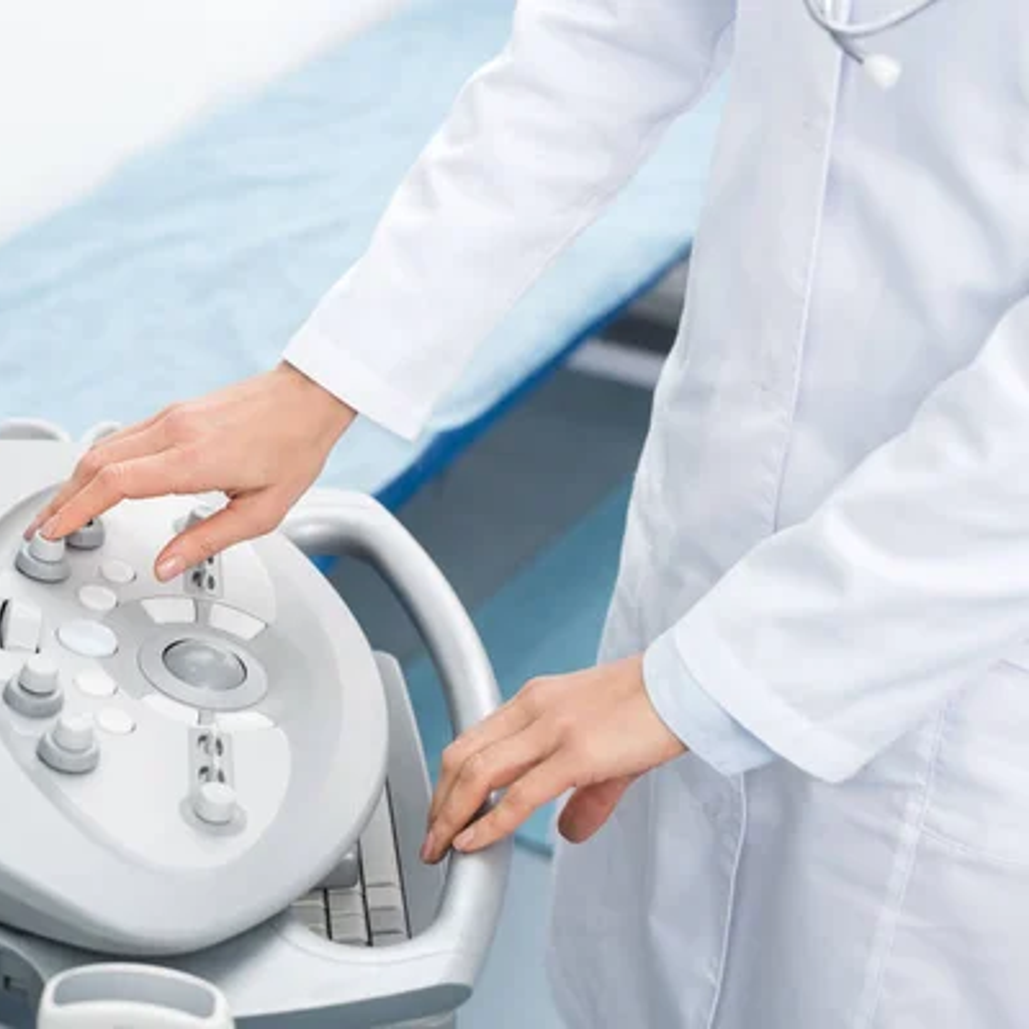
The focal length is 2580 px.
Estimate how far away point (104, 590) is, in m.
1.303
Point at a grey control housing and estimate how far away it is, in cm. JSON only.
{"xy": [3, 757], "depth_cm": 115.6}
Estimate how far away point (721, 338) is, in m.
1.416
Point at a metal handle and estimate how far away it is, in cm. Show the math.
Location: (464, 701)
Edge pixels: (371, 500), (469, 983)
Span in the image = √((469 − 371)² + (983 − 500)²) = 493 px
Actual span ≈ 26.8 cm
Depth = focal length × actual span / span in the image = 2580 × 26.8 / 493 = 140.3 cm
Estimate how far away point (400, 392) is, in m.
1.489
